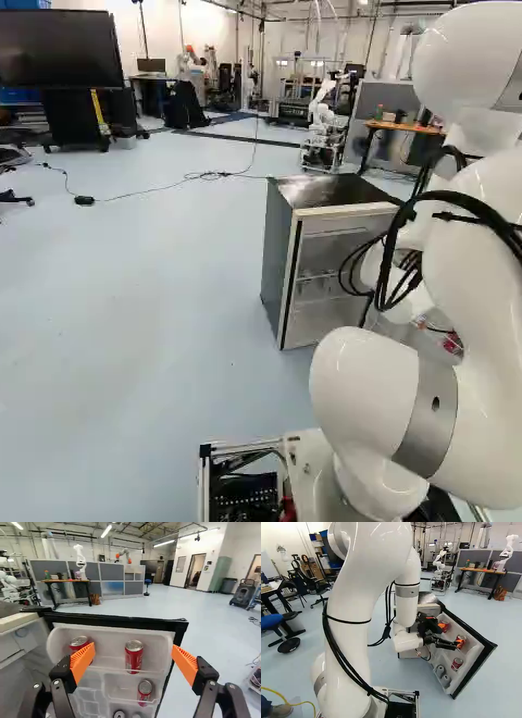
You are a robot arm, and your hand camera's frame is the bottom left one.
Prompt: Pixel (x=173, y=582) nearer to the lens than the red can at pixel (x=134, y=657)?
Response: Nope

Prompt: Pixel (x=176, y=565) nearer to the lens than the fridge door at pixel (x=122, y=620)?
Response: Nope

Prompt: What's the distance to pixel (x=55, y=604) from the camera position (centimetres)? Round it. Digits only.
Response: 260

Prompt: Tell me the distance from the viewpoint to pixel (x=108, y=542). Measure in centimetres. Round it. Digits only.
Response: 712

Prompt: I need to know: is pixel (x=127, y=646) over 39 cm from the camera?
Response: Nope

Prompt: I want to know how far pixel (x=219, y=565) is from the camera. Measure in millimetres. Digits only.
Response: 5434

